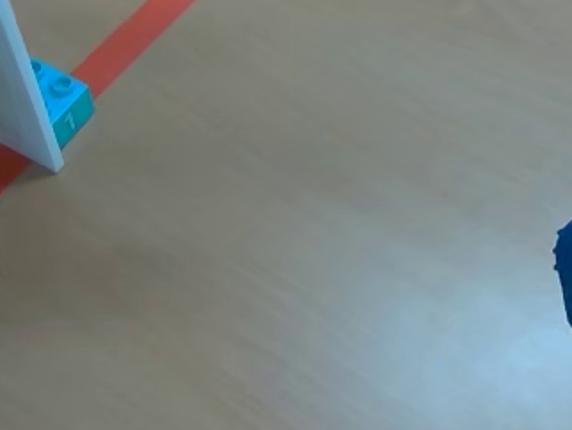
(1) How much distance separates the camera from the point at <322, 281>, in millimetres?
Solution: It's 309 millimetres away.
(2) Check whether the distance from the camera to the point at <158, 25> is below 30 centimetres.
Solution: no
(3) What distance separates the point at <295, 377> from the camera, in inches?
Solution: Maybe 11 inches.
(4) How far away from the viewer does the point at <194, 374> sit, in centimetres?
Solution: 29 centimetres or so.
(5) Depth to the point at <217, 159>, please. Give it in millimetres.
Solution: The camera is 335 millimetres from the point at <217, 159>.
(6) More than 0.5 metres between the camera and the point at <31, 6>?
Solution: no
